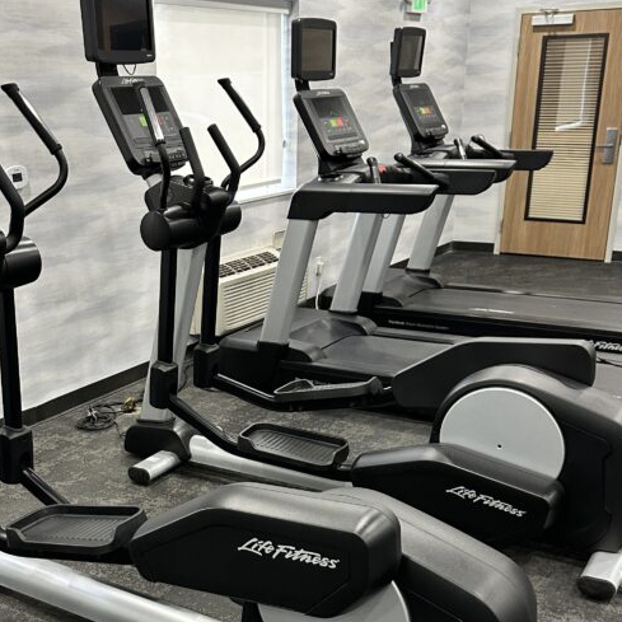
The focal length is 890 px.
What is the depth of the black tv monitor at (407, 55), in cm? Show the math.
Opposite edges: (406, 26), (400, 83)
True size ≈ 34.6 cm
Size in the image = sqrt((406 - 400)^2 + (83 - 26)^2) = 57 px
Depth = focal length * true size / size in the image = 890 * 34.6 / 57 = 540.2 cm
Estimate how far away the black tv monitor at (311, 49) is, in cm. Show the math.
Opposite edges: (305, 17), (305, 88)
True size ≈ 34.9 cm
Size in the image = 88 - 17 = 71 px
Depth = focal length * true size / size in the image = 890 * 34.9 / 71 = 437.5 cm
